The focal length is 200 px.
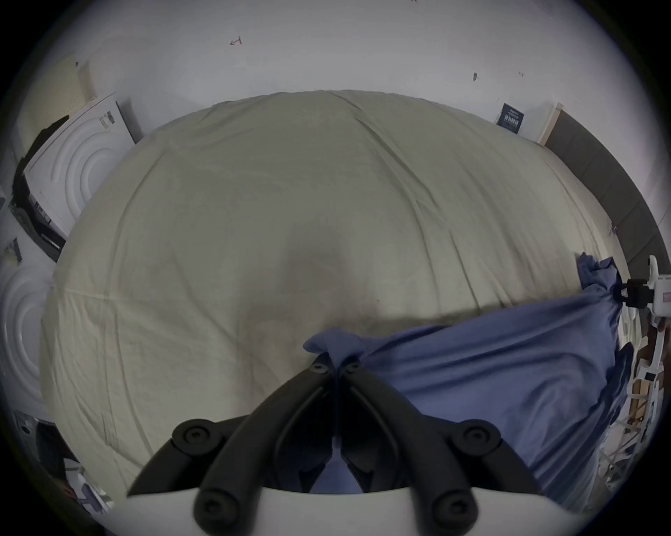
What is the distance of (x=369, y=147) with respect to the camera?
253 millimetres

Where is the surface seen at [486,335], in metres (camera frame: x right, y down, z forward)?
(0.124, 0.055, 0.127)

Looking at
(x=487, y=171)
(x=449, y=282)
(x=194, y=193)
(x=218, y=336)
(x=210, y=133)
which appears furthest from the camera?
(x=210, y=133)

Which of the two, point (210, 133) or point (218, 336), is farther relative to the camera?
point (210, 133)

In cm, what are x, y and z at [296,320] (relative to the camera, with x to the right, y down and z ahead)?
(-2.9, 3.8, 13.9)

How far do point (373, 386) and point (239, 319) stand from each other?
0.111 meters

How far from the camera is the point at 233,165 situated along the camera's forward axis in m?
0.232

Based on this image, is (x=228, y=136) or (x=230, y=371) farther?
(x=228, y=136)

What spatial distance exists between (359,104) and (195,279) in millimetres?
514

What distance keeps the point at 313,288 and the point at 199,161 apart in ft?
0.980

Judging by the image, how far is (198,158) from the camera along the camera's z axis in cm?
25.3

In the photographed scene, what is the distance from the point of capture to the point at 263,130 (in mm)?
290

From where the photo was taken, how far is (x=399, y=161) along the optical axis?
23.7cm

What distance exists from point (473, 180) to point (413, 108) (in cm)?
35.1

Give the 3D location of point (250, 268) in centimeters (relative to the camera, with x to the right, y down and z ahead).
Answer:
(-7.2, 0.0, 15.7)

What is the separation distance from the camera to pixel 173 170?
0.796 ft

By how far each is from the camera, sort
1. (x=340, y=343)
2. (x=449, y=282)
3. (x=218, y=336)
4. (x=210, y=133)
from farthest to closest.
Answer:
1. (x=210, y=133)
2. (x=449, y=282)
3. (x=218, y=336)
4. (x=340, y=343)

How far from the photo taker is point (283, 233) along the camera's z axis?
0.174 meters

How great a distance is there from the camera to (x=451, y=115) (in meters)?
0.424

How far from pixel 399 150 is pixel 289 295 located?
25.9 cm

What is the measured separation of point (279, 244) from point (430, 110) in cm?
61.0

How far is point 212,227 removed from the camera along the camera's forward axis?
0.585 ft

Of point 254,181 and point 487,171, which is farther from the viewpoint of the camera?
point 487,171
